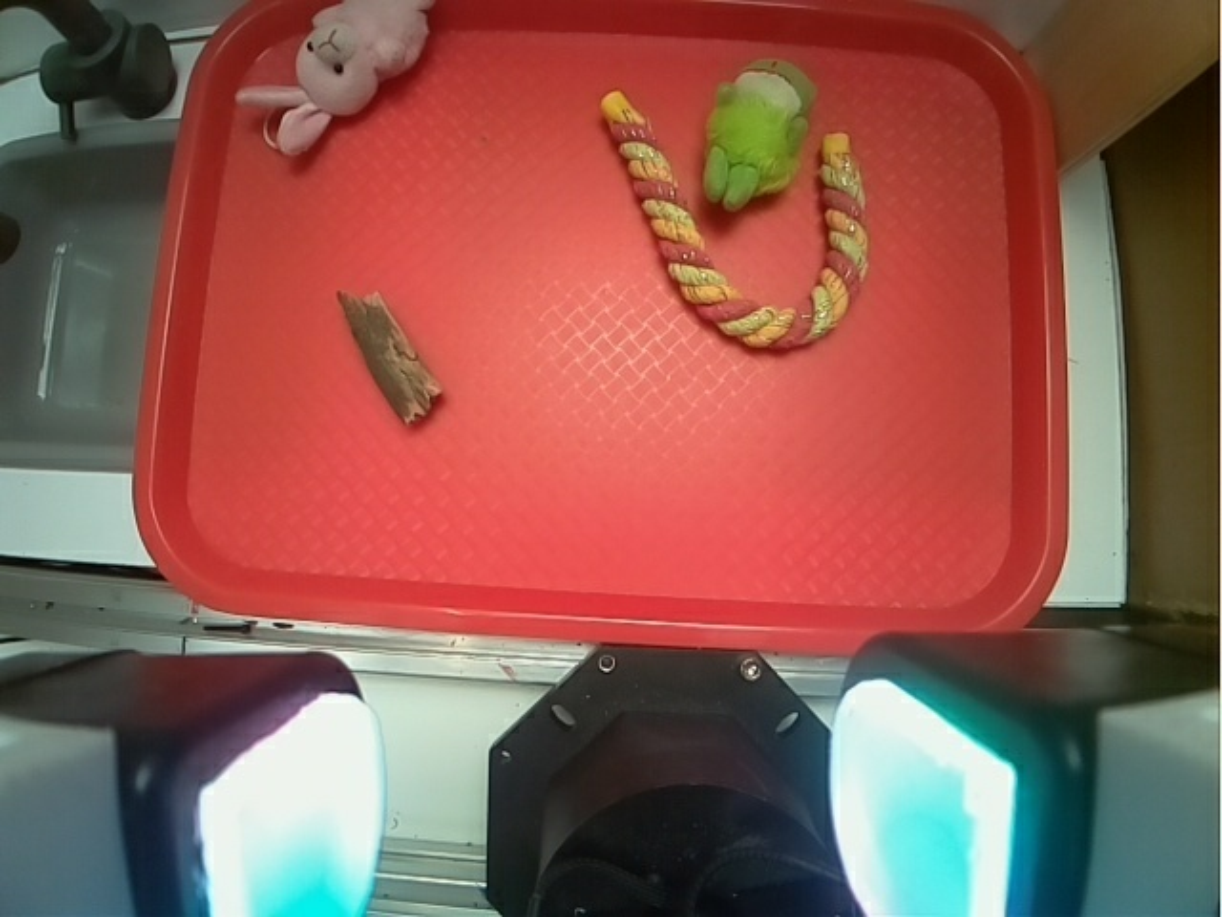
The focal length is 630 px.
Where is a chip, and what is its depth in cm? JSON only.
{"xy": [386, 356], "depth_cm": 27.1}
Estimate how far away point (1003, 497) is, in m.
0.275
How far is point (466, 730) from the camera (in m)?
0.278
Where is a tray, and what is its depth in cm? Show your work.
Pixel: (575, 554)
Edges: (151, 327), (1062, 327)
Apparent size = 1062 − 151 = 911 px
True size ≈ 41.5 cm
Distance = focal length × true size ÷ apparent size = 630 × 41.5 ÷ 911 = 28.7 cm
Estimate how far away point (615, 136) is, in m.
0.283
